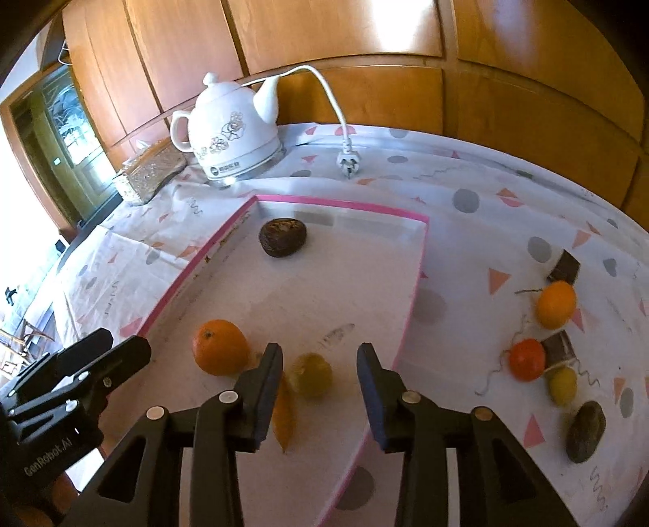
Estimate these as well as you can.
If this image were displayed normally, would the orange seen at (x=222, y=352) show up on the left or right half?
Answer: left
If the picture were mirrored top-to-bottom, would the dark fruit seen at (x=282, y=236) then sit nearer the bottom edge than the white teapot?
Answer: no
